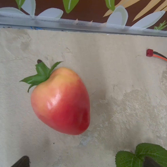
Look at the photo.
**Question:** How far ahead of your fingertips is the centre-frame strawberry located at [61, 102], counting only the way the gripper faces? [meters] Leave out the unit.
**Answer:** 0.032

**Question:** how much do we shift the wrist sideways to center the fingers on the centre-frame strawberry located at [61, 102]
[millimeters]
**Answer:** left 21

